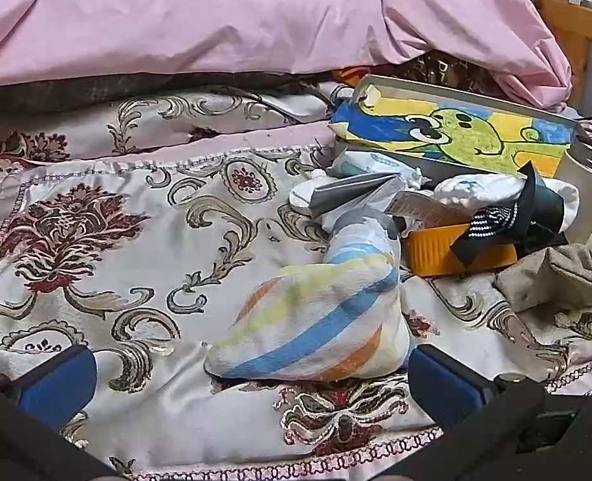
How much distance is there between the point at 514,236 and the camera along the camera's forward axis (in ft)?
1.236

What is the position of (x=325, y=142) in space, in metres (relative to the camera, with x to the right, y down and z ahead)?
(0.043, -0.138, 0.678)

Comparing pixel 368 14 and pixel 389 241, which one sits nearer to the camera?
pixel 389 241

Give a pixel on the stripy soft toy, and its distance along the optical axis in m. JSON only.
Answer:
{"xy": [315, 321], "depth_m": 0.246}

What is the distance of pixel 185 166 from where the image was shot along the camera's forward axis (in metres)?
0.598

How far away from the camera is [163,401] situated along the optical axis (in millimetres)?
253

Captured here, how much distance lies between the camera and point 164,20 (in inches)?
23.56

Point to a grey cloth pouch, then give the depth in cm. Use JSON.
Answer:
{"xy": [564, 279], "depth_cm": 33.5}

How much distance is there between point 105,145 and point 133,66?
116 mm

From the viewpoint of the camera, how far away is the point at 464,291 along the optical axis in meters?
0.386

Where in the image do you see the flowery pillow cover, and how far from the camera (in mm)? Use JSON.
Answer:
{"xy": [92, 252], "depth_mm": 421}

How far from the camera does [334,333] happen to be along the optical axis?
0.807 feet

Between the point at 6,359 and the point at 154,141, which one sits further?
the point at 154,141

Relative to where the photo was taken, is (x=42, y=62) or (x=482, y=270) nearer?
(x=482, y=270)

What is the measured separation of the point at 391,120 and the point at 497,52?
272 millimetres

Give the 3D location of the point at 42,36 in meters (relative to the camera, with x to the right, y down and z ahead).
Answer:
(-0.330, -0.272, 0.539)

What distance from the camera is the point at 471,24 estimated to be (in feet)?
2.437

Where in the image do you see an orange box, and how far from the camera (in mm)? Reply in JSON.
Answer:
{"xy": [442, 250], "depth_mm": 400}

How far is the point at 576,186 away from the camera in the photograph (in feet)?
1.420

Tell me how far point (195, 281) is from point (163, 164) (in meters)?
0.257

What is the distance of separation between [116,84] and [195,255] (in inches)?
13.19
